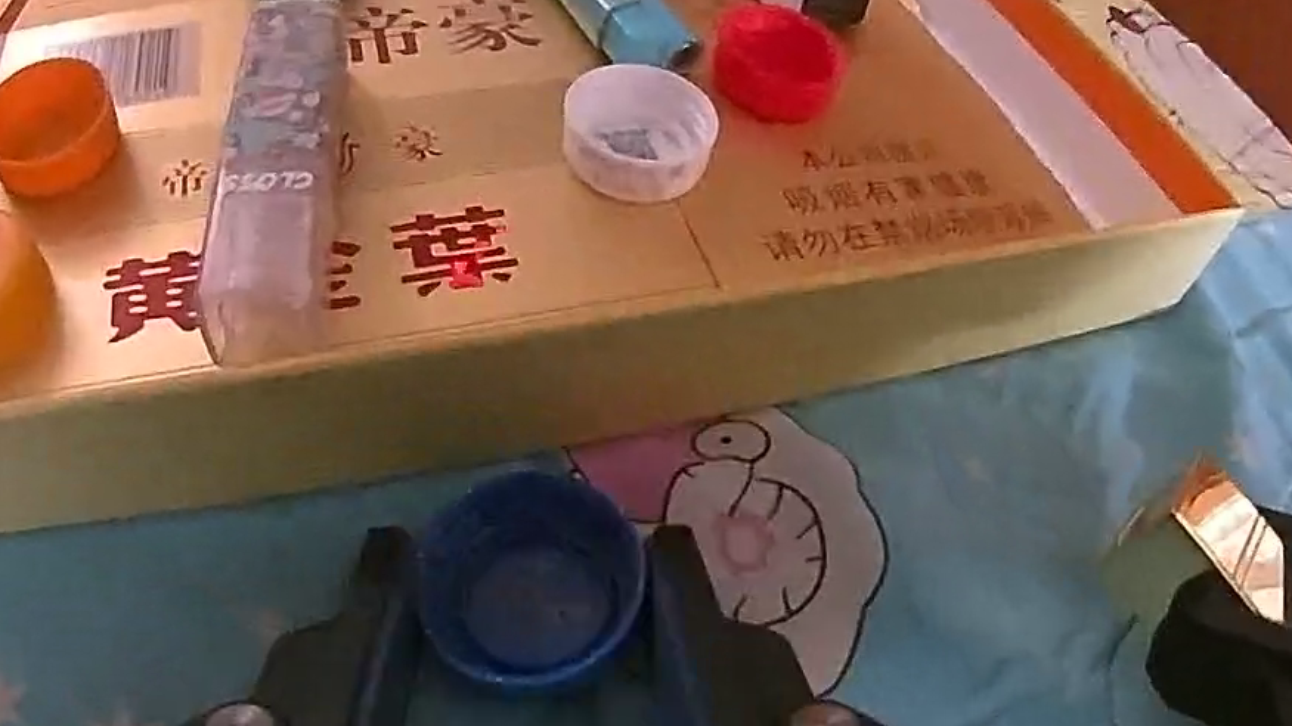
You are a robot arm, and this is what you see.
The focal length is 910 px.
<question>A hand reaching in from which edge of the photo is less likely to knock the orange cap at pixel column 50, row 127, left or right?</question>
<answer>right</answer>
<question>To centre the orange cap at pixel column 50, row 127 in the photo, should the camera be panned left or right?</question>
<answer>left</answer>
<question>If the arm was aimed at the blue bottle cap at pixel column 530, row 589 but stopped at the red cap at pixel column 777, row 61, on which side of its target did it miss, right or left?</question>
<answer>right</answer>
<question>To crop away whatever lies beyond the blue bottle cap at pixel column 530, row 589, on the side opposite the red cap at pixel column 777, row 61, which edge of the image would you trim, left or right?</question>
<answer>left</answer>
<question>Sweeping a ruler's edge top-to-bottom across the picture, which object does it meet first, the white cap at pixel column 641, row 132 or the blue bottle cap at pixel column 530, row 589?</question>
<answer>the white cap</answer>
